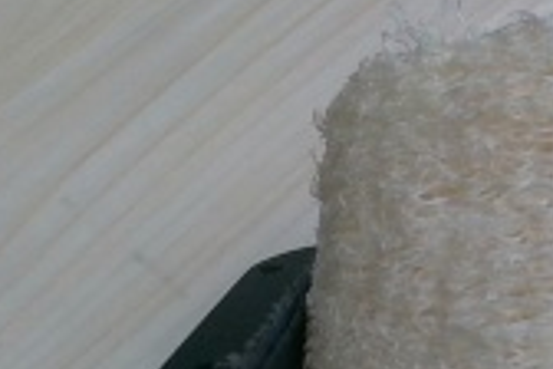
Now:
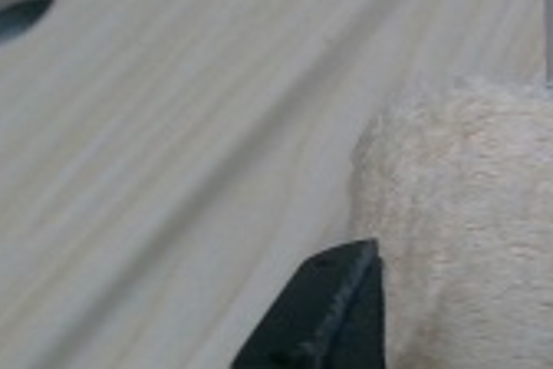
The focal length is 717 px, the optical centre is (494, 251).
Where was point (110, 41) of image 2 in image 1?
out of view
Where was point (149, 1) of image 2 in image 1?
out of view
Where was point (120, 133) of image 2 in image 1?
out of view
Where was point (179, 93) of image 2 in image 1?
out of view
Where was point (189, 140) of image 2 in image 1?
out of view
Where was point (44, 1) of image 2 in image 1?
out of view
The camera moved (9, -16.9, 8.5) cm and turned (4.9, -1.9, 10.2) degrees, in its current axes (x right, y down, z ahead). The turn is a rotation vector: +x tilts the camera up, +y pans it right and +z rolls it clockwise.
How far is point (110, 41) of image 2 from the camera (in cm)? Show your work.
Match in image 1: out of view, so can't triangulate
Depth by eye ≈ 24.9 cm
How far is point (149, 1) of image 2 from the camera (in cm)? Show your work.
Match in image 1: out of view, so can't triangulate
Depth by eye ≈ 25.8 cm
